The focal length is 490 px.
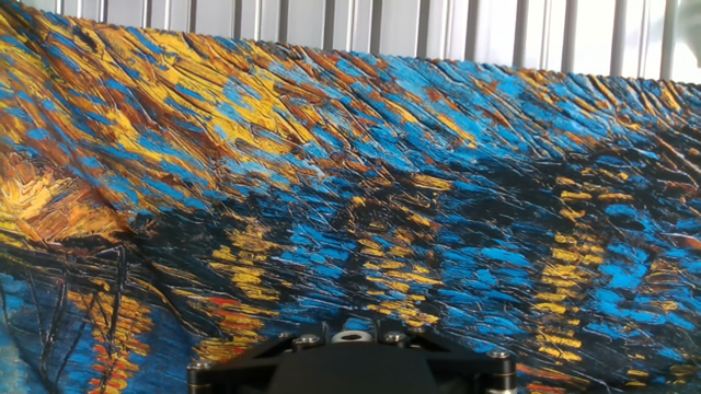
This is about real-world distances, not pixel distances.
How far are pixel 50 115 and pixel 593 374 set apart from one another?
516mm

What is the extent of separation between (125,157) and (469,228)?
310 mm

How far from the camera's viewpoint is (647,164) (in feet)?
1.374

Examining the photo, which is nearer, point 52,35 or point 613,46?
point 613,46

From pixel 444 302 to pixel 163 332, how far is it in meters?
0.253

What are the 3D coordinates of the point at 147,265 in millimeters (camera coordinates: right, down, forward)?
(-185, 56, 444)

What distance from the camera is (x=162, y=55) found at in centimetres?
43.9

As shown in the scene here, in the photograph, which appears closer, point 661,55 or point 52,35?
point 661,55

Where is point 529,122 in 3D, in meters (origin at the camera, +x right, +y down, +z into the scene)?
(0.150, -0.069, 0.423)

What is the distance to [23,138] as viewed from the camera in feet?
1.475

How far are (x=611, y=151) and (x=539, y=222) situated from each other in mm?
84

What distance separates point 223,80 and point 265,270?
173 millimetres

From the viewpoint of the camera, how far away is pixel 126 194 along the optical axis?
1.397ft

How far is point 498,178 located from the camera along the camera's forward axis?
16.83 inches

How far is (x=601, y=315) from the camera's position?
0.428m

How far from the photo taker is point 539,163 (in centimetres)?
42.5

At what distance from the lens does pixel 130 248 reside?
1.465ft

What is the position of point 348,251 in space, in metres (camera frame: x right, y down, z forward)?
(-0.005, 0.043, 0.437)

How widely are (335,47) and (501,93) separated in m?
0.148

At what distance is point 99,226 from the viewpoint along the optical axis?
44.8 centimetres
